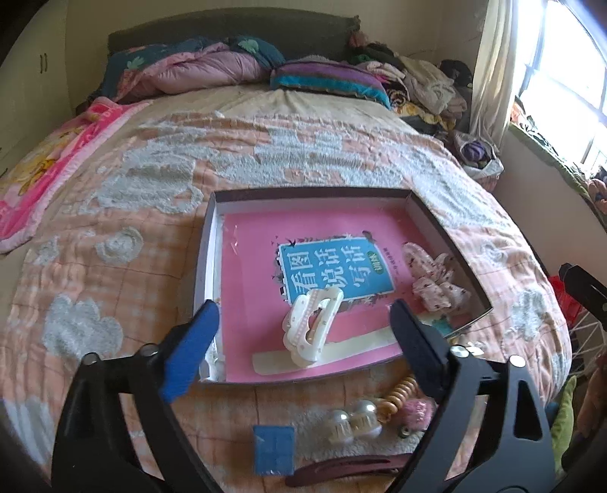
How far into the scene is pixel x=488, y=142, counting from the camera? 47.0 inches
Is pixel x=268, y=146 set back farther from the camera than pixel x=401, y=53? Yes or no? no
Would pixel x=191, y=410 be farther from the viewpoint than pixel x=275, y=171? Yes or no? no
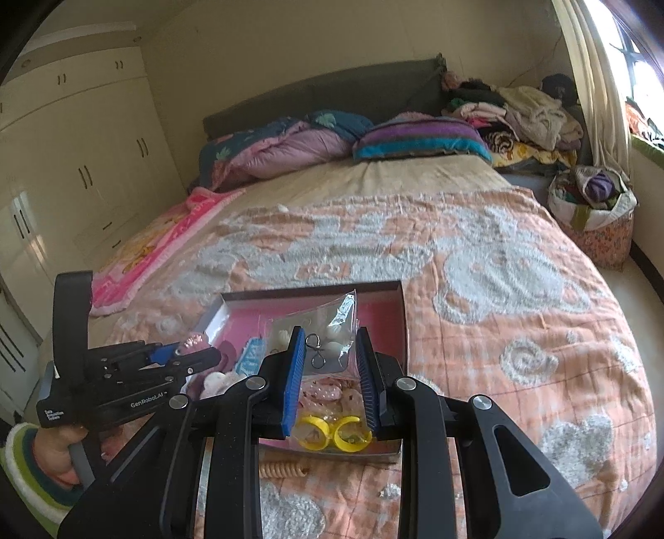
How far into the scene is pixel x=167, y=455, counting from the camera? 1.6 inches
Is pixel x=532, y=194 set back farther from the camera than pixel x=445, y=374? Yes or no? yes
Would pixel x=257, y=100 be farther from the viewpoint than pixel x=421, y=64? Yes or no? yes
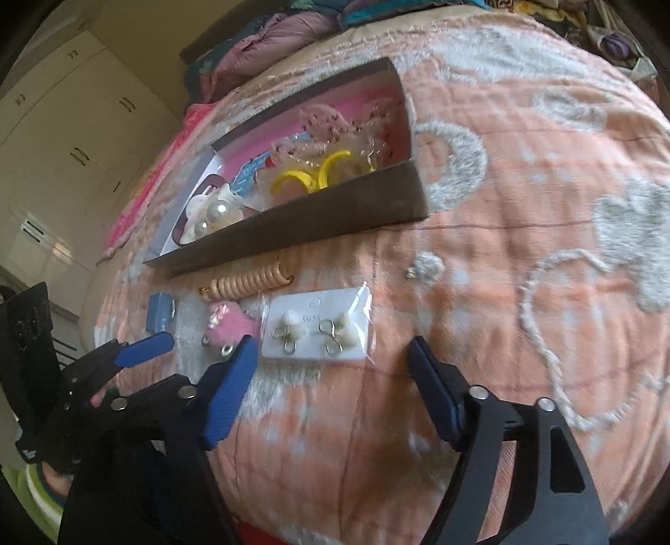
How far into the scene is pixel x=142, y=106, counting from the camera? 66.8 inches
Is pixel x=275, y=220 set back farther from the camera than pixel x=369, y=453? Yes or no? yes
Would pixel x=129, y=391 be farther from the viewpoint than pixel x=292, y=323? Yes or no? yes
